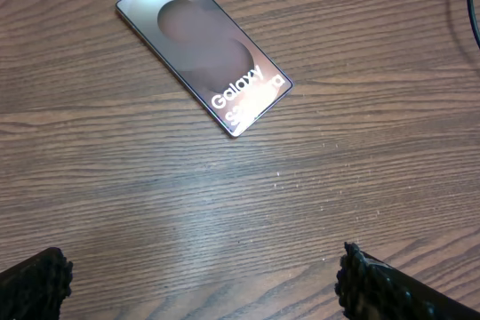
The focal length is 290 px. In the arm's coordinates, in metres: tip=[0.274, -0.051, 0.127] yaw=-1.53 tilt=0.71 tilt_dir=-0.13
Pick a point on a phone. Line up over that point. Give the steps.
Phone: pixel (204, 64)
Where the gripper would land: (179, 243)
Offset right in the picture ≈ 0.016 m
Offset up in the picture ≈ 0.154 m
Picture right, in the arm's axes = (cos(yaw), sin(yaw)) = (cos(-1.53), sin(-1.53)) = (0.041, -0.999)
Picture up, in the arm's axes = (-sin(yaw), cos(yaw)) = (0.999, 0.041)
Move = offset right × picture right + offset up × picture up = 0.016 × (0.041, -0.999) + 0.154 × (0.999, 0.041) = (0.155, -0.010) m
Target = tip + move = (0.274, -0.051) + (0.155, -0.010) = (0.429, -0.061) m
Distance to move = √(0.155² + (-0.010)²) = 0.155 m
Lined up already (within 0.02 m)? 0.155 ≥ 0.02, so no
